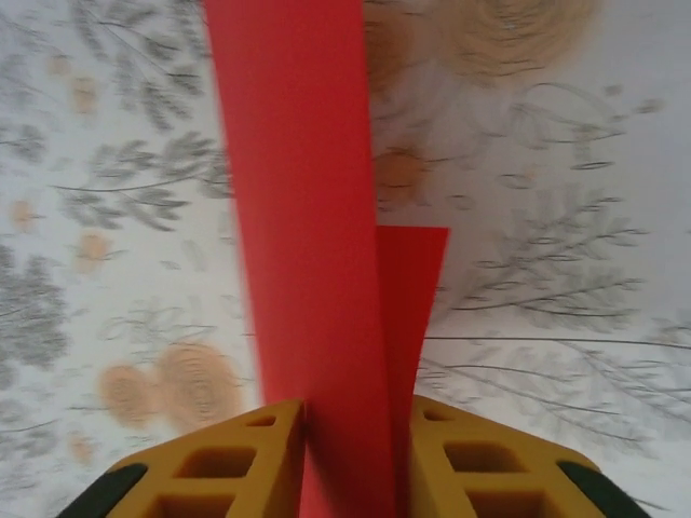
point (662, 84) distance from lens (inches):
4
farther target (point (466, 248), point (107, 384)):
point (107, 384)
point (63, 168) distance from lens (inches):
7
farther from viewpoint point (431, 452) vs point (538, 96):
point (538, 96)
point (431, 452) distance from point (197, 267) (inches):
5
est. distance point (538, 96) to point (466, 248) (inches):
2
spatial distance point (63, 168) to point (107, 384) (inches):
4
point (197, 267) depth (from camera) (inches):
6
